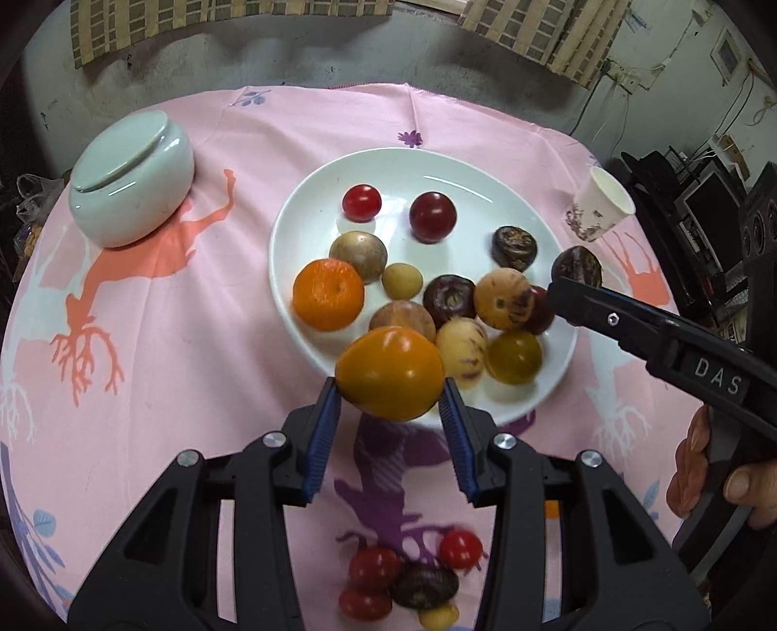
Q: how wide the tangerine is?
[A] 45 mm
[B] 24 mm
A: [A]
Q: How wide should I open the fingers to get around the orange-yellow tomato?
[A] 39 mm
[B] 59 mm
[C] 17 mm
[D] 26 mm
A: [A]
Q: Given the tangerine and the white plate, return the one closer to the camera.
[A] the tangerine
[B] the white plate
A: [A]
